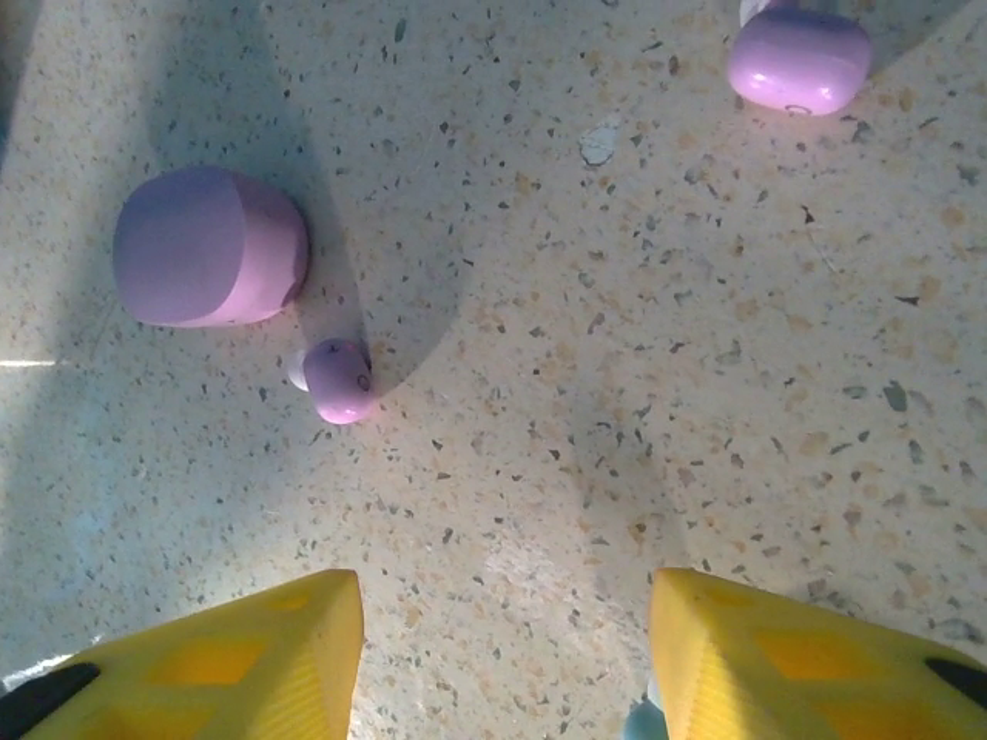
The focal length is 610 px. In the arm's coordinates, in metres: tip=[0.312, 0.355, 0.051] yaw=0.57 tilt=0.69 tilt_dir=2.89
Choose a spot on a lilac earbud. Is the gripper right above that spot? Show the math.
Lilac earbud: at (340, 380)
Where the gripper would land: (594, 543)
Offset right in the image ~ -0.059 m
Offset up in the image ~ 0.036 m
Image right, in the arm's axes = (cos(yaw), sin(yaw)) = (cos(0.57), sin(0.57)) = (0.842, 0.540)
Image up, in the arm's axes = (-sin(yaw), cos(yaw)) = (-0.540, 0.842)
Move = offset right * image right + offset up * image up = -0.059 * (0.842, 0.540) + 0.036 * (-0.540, 0.842) = (-0.069, -0.002) m
New position = tip + move = (0.312, 0.355) + (-0.069, -0.002) = (0.243, 0.353) m
Length of the move = sqrt((-0.069)**2 + (-0.002)**2) = 0.069 m
Lined up (within 0.02 m)? 0.069 >= 0.02, so no
